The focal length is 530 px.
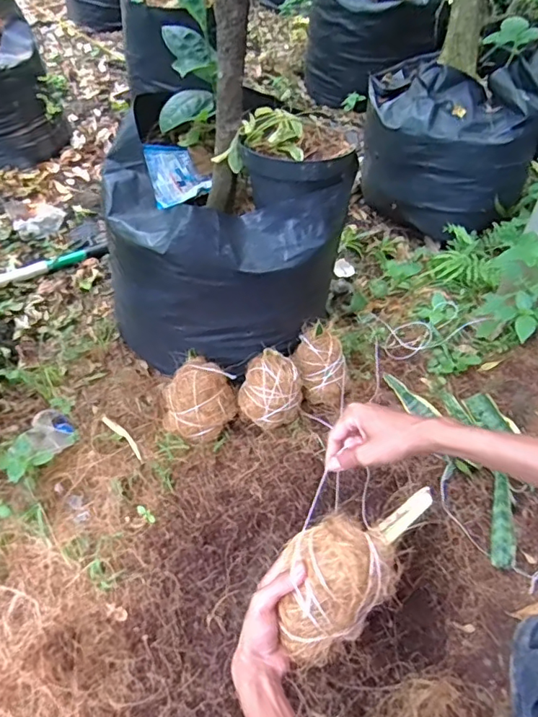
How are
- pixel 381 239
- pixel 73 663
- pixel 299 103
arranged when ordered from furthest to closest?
pixel 299 103 > pixel 381 239 > pixel 73 663

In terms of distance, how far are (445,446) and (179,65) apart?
1.726 ft

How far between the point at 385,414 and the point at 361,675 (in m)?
0.302

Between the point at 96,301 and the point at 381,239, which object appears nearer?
the point at 96,301

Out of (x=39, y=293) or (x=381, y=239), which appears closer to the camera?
(x=39, y=293)

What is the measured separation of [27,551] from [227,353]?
35.3 centimetres

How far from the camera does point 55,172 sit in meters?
1.188

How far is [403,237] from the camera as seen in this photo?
103.9 cm

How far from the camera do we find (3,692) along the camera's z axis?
0.557 meters

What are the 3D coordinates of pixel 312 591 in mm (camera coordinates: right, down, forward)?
(40, 212, 478)

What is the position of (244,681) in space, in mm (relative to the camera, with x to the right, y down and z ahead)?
(-21, 287, 467)

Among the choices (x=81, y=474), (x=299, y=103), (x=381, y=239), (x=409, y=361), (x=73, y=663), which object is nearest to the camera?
(x=73, y=663)

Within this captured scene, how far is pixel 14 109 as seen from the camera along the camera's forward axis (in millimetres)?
1078

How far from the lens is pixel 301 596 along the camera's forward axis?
48.0 centimetres

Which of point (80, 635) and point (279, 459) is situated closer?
point (80, 635)

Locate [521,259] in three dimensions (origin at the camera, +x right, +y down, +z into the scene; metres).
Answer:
(0.361, -0.141, 0.749)

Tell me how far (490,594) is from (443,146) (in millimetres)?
725

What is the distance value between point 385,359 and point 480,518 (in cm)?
28.2

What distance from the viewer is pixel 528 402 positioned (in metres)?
0.818

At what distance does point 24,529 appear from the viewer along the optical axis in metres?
0.649

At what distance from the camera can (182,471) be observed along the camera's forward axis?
0.734 m

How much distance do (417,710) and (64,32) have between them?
74.41 inches

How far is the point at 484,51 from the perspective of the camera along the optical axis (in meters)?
1.055
